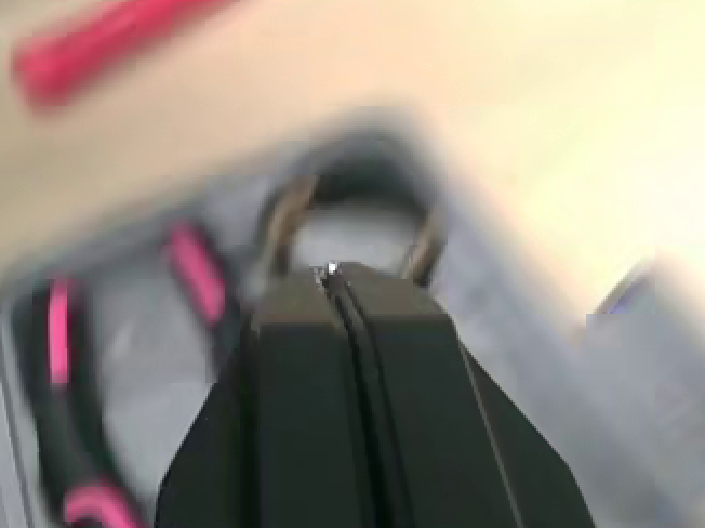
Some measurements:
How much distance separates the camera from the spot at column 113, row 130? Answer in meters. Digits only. 0.258
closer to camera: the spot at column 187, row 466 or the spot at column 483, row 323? spot at column 187, row 466
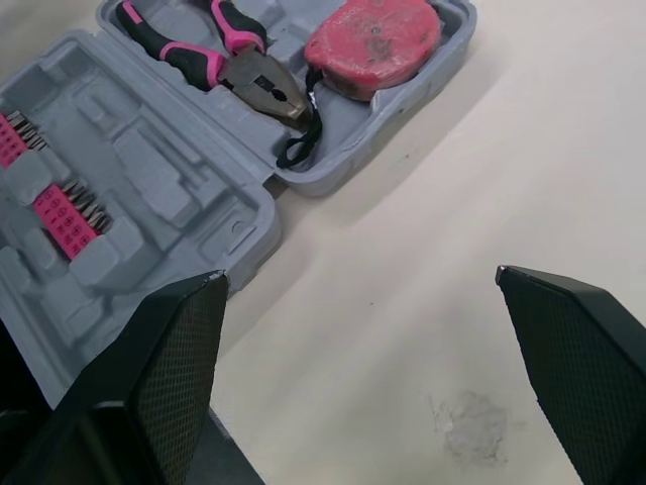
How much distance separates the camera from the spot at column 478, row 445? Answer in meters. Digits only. 0.137
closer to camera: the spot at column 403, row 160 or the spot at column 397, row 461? spot at column 397, row 461
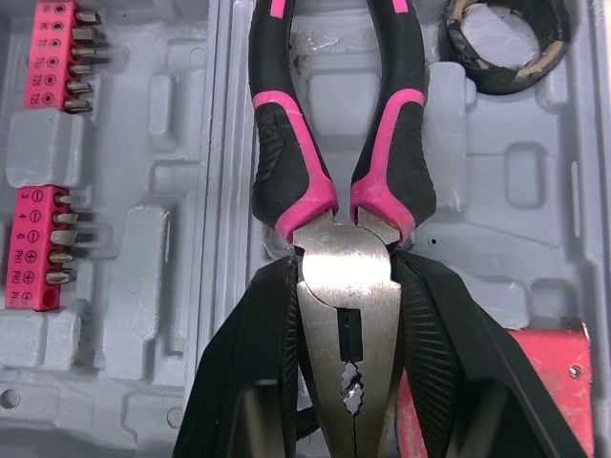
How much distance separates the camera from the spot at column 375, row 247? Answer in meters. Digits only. 0.086
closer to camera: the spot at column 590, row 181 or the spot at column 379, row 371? spot at column 379, row 371
